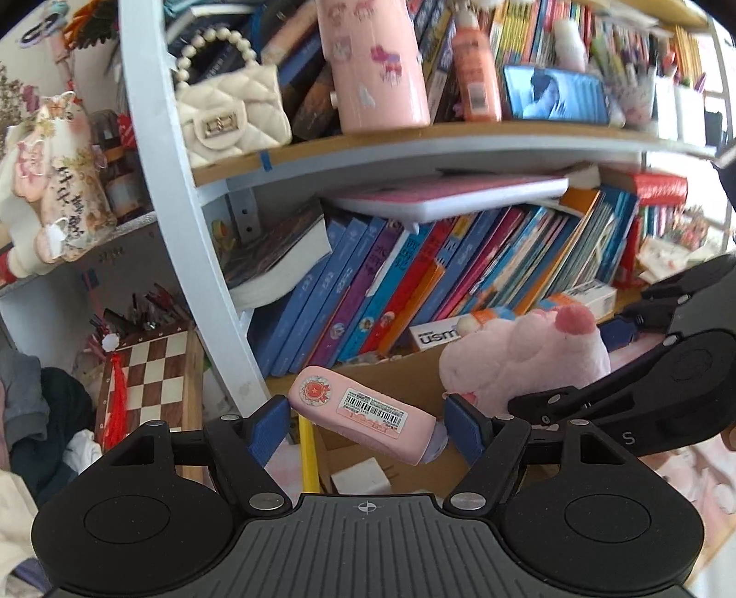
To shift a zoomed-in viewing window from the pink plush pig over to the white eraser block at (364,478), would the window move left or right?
left

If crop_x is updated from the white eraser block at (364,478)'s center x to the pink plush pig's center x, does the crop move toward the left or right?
right

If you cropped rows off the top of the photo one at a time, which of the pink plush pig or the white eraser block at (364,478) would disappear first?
the pink plush pig

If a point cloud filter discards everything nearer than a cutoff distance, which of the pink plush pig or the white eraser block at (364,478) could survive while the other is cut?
the white eraser block

